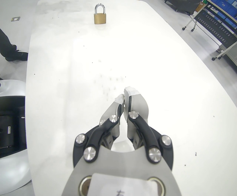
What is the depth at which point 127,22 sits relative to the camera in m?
0.38

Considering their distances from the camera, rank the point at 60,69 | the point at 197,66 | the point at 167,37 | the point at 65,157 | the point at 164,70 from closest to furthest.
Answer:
1. the point at 65,157
2. the point at 60,69
3. the point at 164,70
4. the point at 197,66
5. the point at 167,37

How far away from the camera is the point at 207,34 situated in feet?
8.19

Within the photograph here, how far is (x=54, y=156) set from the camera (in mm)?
141

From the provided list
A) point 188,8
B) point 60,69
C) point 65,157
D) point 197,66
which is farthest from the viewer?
point 188,8

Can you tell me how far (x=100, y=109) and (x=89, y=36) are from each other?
249mm

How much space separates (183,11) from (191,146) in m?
4.91

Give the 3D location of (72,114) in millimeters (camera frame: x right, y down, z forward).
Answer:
(-95, 45, 175)

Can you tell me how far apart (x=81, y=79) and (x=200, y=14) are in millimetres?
3046

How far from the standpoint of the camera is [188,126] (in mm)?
210

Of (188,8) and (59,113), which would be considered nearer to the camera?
(59,113)

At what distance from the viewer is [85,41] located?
0.27 meters

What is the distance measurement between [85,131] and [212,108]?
1.184 ft

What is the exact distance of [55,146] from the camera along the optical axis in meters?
0.15

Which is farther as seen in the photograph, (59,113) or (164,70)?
(164,70)

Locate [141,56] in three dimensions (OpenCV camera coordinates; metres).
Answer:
(0.074, -0.119, 0.290)

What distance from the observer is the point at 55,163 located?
13.7 centimetres

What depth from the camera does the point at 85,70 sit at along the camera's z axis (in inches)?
8.86

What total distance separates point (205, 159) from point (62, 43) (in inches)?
18.95

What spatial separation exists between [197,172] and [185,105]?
0.16m

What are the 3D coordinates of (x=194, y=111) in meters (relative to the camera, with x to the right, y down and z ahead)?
(0.209, 0.052, 0.234)

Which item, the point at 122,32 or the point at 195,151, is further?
the point at 122,32

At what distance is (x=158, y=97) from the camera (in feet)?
0.76
